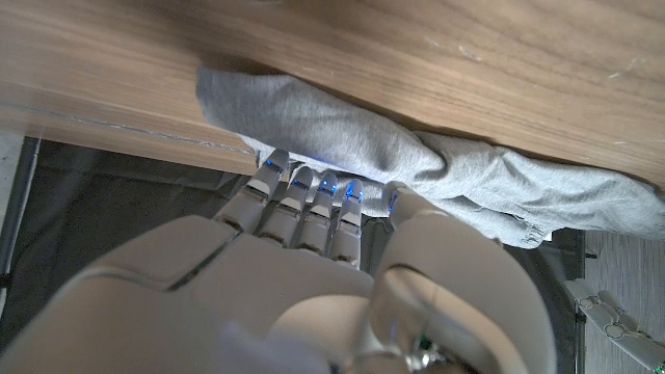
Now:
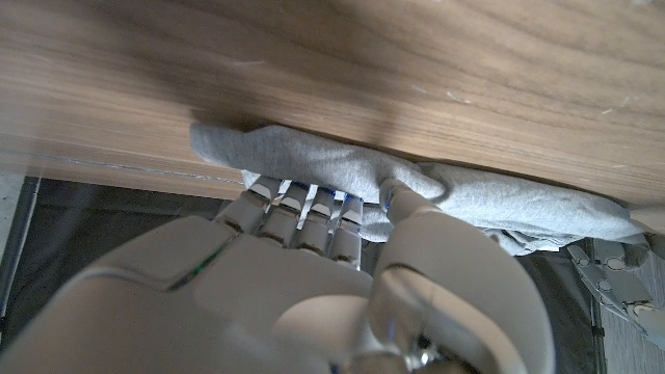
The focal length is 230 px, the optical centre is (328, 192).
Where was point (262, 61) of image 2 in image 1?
[279, 2]
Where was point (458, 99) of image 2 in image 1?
[470, 55]
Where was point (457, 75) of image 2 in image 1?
[472, 26]
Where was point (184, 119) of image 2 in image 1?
[194, 71]
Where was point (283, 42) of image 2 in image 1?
out of view
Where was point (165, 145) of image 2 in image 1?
[172, 103]
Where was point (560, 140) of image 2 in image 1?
[564, 109]
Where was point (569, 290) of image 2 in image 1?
[557, 279]
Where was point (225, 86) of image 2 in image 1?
[240, 31]
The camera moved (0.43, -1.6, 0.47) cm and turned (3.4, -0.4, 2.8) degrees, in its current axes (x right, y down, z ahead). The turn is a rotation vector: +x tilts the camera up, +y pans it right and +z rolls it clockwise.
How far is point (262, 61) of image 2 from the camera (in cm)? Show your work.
Same point in image 1: (279, 2)
Lens distortion: small, but non-square pixels can throw off triangulation
Estimated depth ≈ 9.4 cm
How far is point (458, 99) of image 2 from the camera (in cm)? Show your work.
Same point in image 1: (470, 55)
Lens distortion: small, but non-square pixels can throw off triangulation
Estimated depth ≈ 10.4 cm
